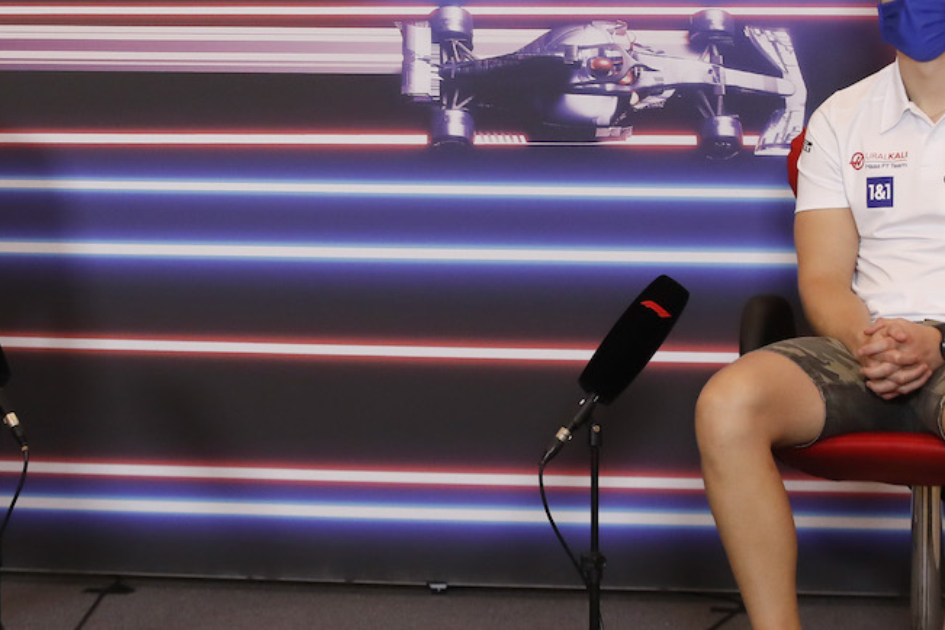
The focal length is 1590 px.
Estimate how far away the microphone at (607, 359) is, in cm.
263.3
